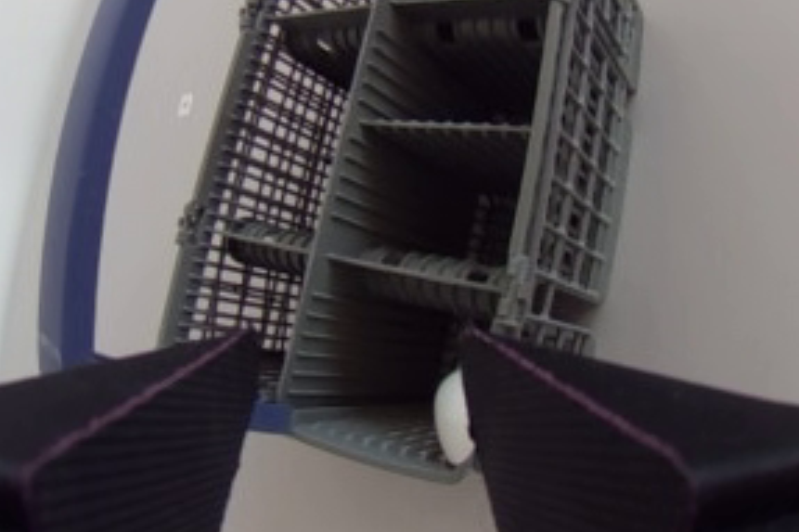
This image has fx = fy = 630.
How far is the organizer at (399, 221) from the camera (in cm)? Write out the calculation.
Actual size ≈ 17.1 cm
Opposite edges: (227, 87), (620, 202)
Apparent size = sqrt((620 - 227)^2 + (202 - 87)^2) = 409 px
Distance from the camera = focal length * actual size / apparent size = 630 * 17.1 / 409 = 26.3 cm
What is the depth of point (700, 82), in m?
0.263
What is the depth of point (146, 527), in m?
0.062
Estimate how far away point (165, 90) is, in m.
0.523
